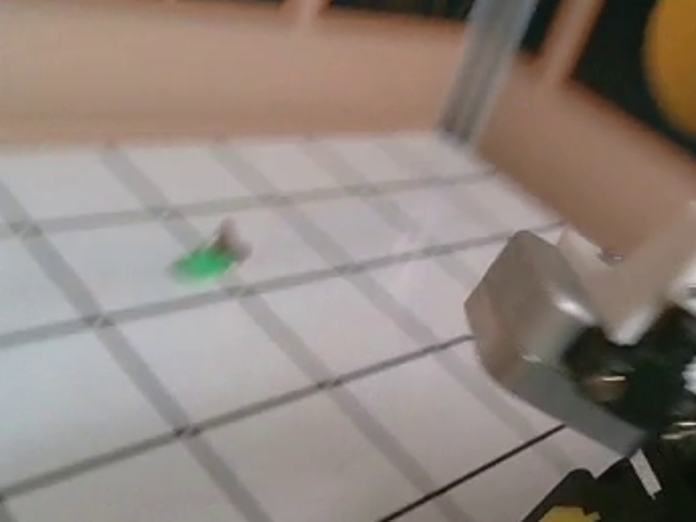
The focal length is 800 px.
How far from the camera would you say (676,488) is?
0.17 m

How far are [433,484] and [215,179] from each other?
13.35 inches

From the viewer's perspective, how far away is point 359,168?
783mm

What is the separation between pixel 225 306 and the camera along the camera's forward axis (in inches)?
21.40

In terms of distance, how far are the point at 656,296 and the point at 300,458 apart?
0.34 m

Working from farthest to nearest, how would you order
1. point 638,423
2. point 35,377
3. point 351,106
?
point 351,106, point 35,377, point 638,423

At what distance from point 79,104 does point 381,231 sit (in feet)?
0.85

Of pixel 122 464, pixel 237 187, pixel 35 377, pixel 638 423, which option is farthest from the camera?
pixel 237 187

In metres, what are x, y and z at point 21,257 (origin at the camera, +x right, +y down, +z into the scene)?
(-0.200, 0.000, 0.529)

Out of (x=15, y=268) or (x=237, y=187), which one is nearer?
(x=15, y=268)

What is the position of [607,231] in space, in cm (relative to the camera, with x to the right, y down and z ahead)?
(28.4, -3.3, 85.3)

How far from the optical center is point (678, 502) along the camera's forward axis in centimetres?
17.0

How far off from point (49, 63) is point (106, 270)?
0.20 m

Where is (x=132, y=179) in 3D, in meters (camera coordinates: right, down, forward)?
(-0.162, -0.061, 0.646)

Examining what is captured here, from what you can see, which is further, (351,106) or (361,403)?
(351,106)

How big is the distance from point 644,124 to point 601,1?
13.8 cm

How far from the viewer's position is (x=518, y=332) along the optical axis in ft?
0.50

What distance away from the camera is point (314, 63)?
0.81 metres

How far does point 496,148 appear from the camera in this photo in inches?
37.41

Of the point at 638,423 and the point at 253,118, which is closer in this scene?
the point at 638,423

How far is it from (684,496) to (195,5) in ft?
2.04

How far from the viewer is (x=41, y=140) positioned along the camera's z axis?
655 mm

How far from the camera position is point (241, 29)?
0.74 metres
